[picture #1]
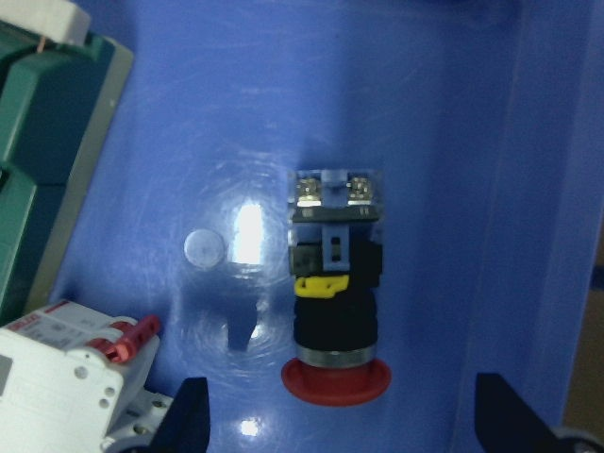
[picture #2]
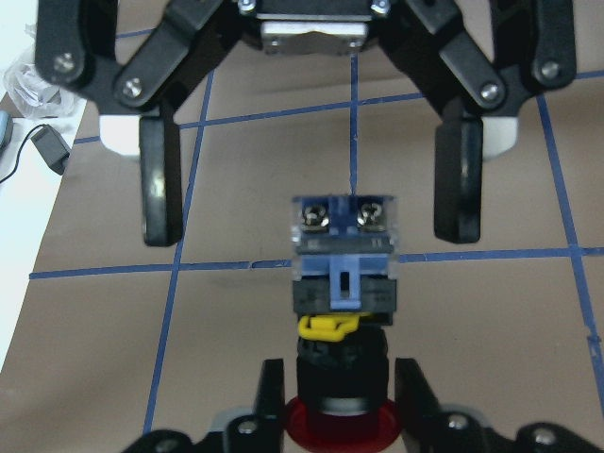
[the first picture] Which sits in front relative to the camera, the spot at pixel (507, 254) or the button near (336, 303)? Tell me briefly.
The button near (336, 303), it seems.

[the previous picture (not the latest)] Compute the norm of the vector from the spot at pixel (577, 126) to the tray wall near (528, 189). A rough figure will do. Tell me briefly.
About 3 cm apart.

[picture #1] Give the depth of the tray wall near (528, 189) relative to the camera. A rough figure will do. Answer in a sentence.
That's 16 cm.

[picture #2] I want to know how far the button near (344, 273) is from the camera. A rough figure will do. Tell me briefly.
12 cm or so.

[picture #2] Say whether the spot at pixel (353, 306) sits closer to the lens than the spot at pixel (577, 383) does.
yes

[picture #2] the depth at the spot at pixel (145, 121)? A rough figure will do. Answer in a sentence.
That's 13 cm.

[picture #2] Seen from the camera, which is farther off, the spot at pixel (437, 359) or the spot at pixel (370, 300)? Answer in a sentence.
It's the spot at pixel (437, 359).

